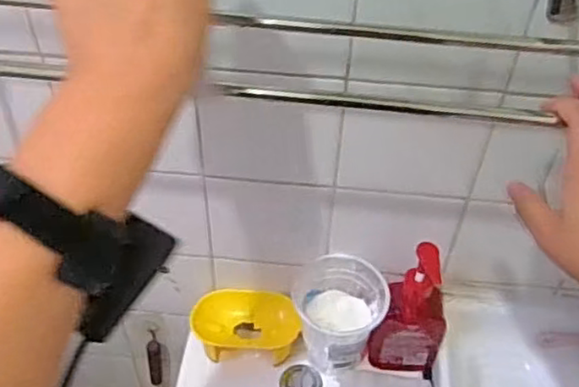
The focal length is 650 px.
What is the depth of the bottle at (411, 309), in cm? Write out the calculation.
Opposite edges: (434, 243), (386, 371)
Real span ≈ 17.2 cm
Apparent span = √((434 − 386)² + (371 − 243)²) = 137 px
Distance from the camera = focal length × real span ÷ apparent span = 650 × 17.2 ÷ 137 = 81.6 cm
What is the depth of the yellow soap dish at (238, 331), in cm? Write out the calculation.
Opposite edges: (189, 324), (301, 327)
Real span ≈ 15.7 cm
Apparent span = √((301 − 189)² + (327 − 324)²) = 112 px
Distance from the camera = focal length × real span ÷ apparent span = 650 × 15.7 ÷ 112 = 91.1 cm
